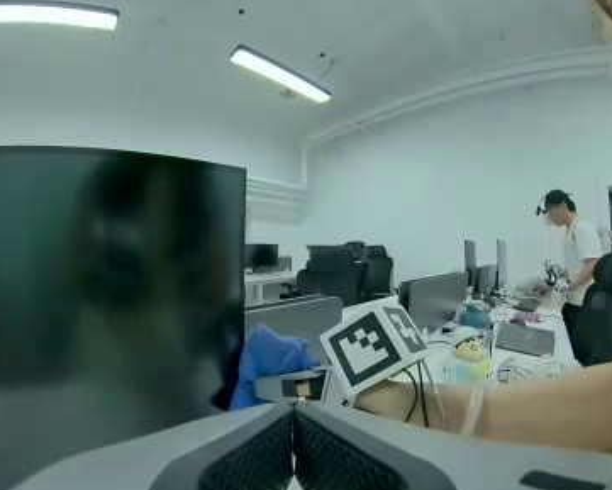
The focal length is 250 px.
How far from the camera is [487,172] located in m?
2.399

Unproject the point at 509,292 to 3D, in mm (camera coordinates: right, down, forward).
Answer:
(1907, 391, 2039)

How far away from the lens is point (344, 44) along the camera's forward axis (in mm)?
2560

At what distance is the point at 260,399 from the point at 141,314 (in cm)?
17.1

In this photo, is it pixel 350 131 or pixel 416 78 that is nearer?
pixel 416 78

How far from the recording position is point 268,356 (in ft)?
0.932

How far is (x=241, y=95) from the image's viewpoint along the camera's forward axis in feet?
10.691

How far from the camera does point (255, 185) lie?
11.424 feet

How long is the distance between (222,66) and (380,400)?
3527 millimetres

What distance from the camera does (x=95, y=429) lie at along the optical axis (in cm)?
17.0

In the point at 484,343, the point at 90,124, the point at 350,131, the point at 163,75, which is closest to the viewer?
the point at 484,343

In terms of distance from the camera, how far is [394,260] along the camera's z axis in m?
3.153

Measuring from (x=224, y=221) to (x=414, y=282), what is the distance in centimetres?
77.4

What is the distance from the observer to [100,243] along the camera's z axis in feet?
0.635

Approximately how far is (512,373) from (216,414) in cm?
73.5

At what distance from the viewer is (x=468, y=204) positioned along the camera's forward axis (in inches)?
100.14

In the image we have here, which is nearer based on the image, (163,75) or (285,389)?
(285,389)

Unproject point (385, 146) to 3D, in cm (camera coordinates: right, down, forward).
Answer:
(103.1, -128.6, 322.7)

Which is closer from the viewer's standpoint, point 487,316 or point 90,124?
point 487,316

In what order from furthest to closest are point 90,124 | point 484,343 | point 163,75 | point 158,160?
point 163,75 > point 90,124 > point 484,343 > point 158,160

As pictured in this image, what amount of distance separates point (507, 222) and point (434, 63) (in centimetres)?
203.4

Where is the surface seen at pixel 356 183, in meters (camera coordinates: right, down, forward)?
(0.700, -0.848, 3.520)

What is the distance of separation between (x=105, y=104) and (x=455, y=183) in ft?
13.282
